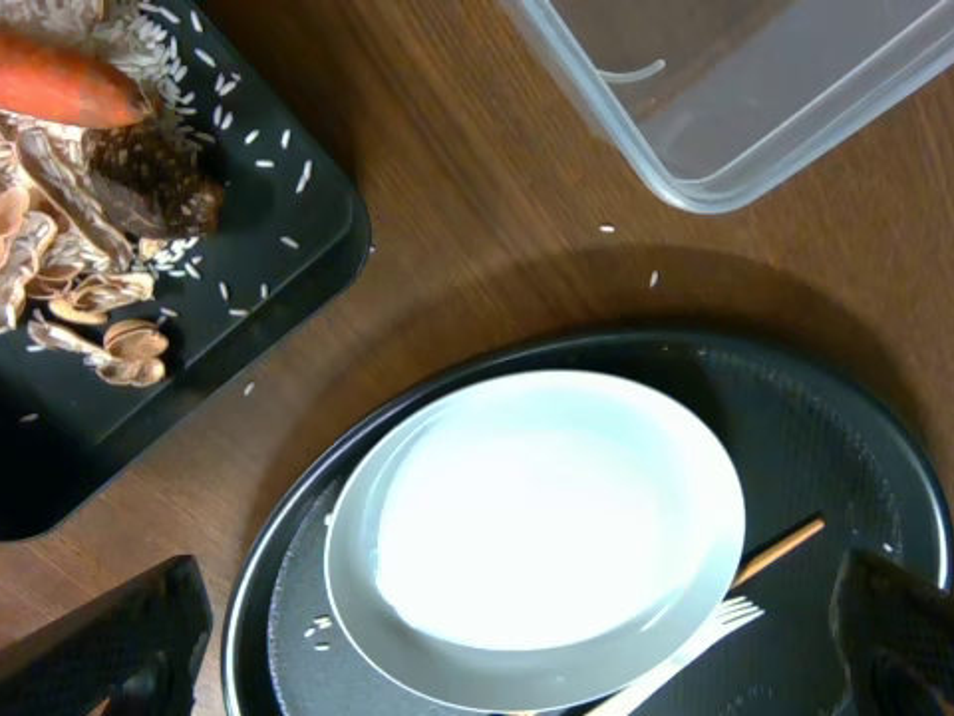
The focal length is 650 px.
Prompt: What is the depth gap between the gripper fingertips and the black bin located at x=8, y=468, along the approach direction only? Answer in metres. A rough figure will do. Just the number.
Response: 0.13

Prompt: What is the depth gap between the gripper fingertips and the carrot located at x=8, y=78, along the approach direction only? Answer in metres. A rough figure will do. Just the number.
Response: 0.13

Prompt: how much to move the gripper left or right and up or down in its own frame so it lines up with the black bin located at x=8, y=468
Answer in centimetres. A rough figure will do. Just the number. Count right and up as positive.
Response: (-20, -8)

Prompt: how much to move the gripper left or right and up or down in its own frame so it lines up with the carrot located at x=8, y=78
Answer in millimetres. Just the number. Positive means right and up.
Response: (-146, 64)

